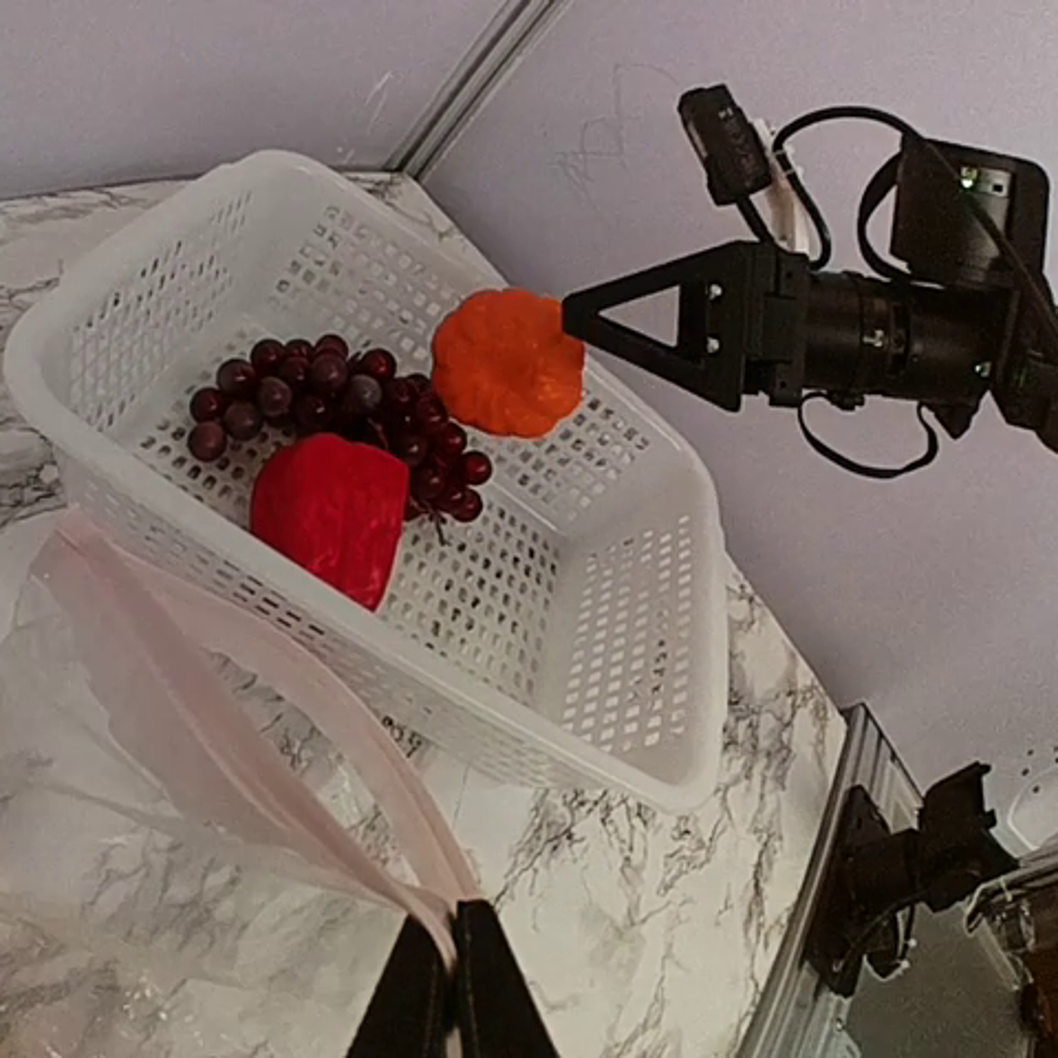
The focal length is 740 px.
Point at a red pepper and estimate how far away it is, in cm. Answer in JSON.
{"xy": [331, 494], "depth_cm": 32.0}
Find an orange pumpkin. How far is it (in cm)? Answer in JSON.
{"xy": [508, 373], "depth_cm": 35.4}
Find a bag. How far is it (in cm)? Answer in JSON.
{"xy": [146, 865], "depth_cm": 25.8}
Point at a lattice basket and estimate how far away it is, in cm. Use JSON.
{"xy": [547, 640], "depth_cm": 44.4}
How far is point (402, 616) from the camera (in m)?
0.397
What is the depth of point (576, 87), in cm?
60.1
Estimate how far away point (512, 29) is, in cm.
58.3
